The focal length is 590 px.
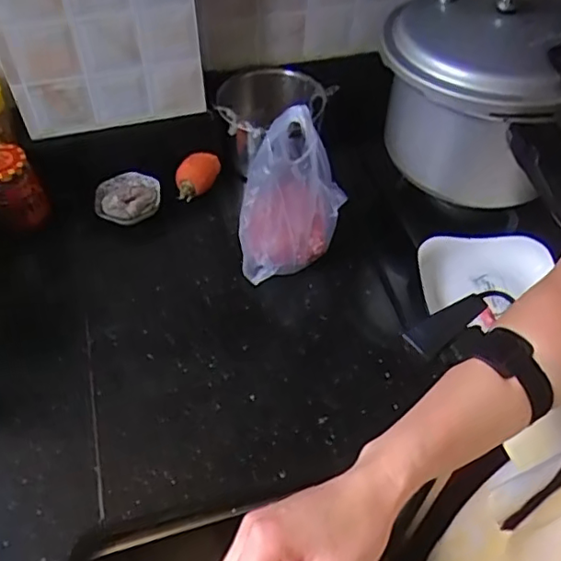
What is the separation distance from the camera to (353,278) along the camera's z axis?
78.3 cm

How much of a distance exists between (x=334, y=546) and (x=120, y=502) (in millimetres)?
326

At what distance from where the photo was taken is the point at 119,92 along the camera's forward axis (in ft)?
2.482

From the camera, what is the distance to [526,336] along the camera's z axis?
45.3 centimetres

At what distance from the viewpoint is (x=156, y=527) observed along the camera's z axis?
0.608 m

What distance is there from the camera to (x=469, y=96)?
63.2cm

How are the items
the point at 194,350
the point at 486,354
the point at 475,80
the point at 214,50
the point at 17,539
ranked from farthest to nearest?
the point at 214,50
the point at 194,350
the point at 475,80
the point at 17,539
the point at 486,354

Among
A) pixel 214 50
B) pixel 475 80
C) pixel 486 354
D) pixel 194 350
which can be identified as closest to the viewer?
pixel 486 354

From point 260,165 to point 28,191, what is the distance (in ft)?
1.043

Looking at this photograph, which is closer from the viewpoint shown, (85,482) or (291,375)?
(85,482)

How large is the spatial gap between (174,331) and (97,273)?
16.9cm

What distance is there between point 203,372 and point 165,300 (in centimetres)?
12.2

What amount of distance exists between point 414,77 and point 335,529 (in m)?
0.490

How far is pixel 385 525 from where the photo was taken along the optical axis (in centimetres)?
35.9

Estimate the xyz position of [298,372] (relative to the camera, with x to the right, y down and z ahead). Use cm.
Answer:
(2.1, 10.9, 69.4)

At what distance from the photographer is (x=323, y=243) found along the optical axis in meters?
0.762

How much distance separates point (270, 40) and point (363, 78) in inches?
5.97

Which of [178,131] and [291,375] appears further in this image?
[178,131]

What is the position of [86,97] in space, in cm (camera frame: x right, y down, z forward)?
(-24.7, -23.3, 75.0)

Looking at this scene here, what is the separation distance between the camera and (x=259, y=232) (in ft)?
2.399

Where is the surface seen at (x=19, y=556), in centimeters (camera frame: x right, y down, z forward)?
(-25.1, 26.6, 56.6)

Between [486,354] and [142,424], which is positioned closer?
[486,354]

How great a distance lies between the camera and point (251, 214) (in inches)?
28.53
